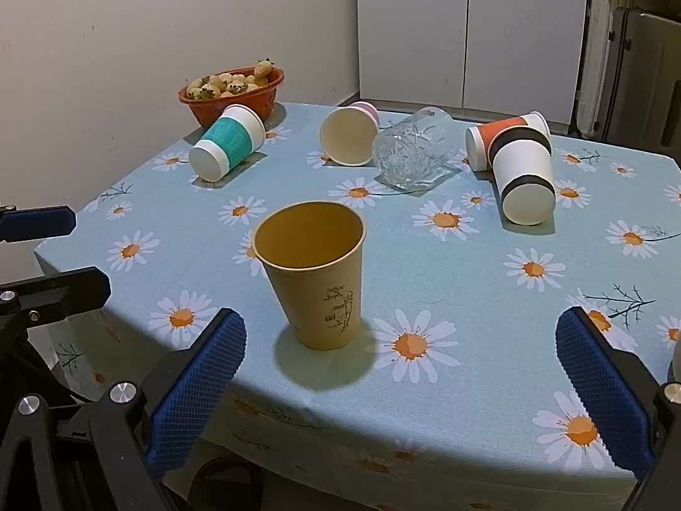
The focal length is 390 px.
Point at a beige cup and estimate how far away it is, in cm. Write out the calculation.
Location: (306, 246)
Opposite edges: (303, 344), (310, 202)
Size in the image = √((310 − 303)² + (344 − 202)²) = 142 px
Actual size ≈ 9.8 cm
Depth = focal length × actual size / size in the image = 390 × 9.8 / 142 = 26.9 cm
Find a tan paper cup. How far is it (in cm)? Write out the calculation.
Location: (348, 133)
Opposite edges: (349, 105), (349, 165)
Size in the image = 165 − 105 = 60 px
Actual size ≈ 7.5 cm
Depth = focal length × actual size / size in the image = 390 × 7.5 / 60 = 48.8 cm
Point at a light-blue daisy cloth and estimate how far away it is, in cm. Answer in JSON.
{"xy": [450, 414], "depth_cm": 21.5}
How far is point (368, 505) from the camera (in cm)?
33.2
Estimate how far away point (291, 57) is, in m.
1.27
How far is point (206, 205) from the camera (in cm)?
41.0
